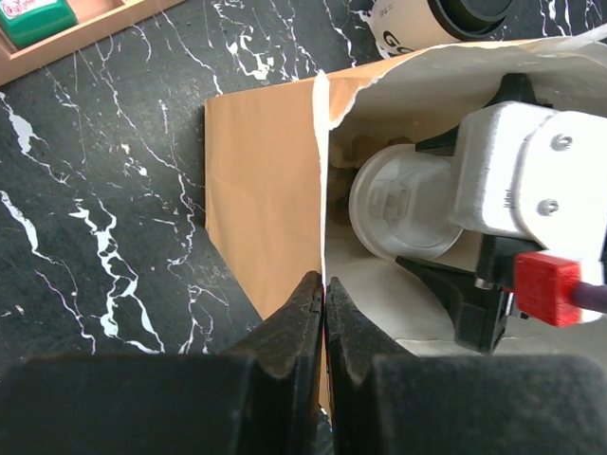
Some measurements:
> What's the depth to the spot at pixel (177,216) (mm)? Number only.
360
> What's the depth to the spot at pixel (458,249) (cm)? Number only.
29.3
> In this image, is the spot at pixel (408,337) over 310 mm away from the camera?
No.
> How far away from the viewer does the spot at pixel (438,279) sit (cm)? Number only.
23.1
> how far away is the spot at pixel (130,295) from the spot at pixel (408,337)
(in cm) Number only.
23.8
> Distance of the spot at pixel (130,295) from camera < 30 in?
Yes.
